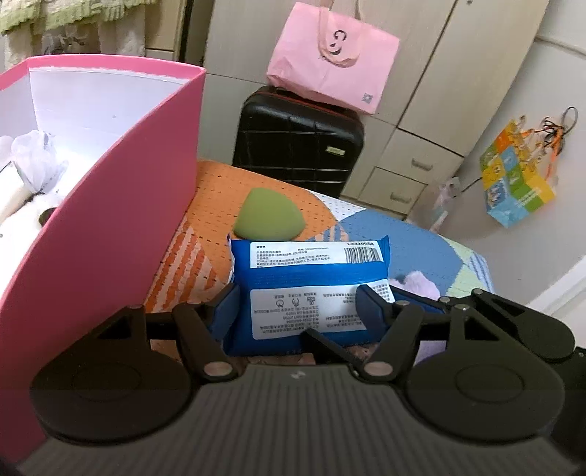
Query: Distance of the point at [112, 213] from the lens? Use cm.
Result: 9.3 cm.
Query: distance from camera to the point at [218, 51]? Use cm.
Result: 72.3 cm.
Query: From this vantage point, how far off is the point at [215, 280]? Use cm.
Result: 17.7 cm.
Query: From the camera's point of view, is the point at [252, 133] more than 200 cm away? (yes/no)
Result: No.
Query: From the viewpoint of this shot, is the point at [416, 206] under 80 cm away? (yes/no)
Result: No.
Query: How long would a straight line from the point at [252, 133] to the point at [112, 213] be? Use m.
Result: 0.660 m.
